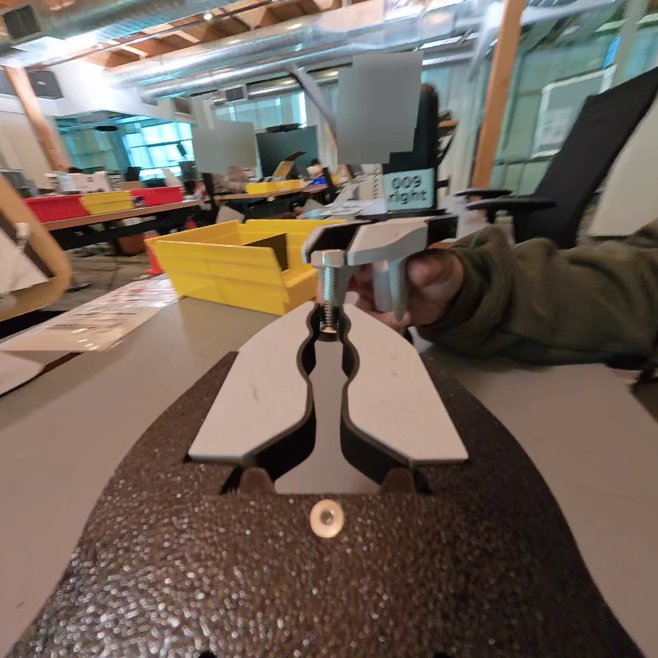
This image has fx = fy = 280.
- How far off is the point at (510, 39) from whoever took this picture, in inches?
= 107.0
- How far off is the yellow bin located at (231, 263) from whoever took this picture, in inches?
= 15.6
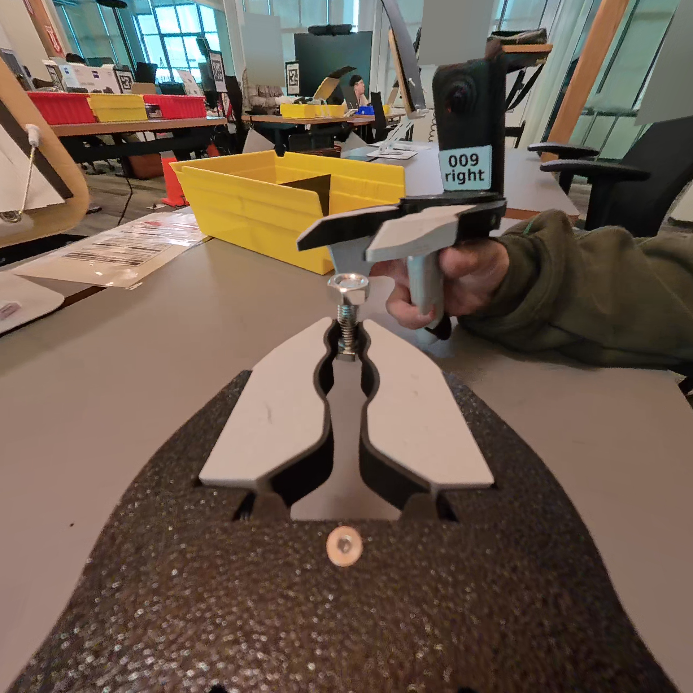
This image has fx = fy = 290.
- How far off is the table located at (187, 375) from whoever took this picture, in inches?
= 9.6
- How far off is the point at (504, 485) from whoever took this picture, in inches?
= 2.4
